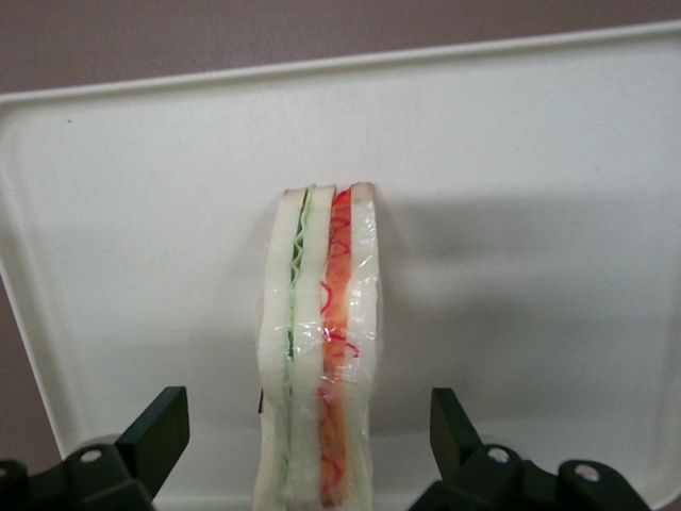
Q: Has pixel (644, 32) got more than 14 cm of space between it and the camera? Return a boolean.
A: True
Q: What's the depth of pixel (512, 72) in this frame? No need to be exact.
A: 19 cm.
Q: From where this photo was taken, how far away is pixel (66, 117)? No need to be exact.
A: 21 cm.
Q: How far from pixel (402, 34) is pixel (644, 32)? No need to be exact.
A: 11 cm.
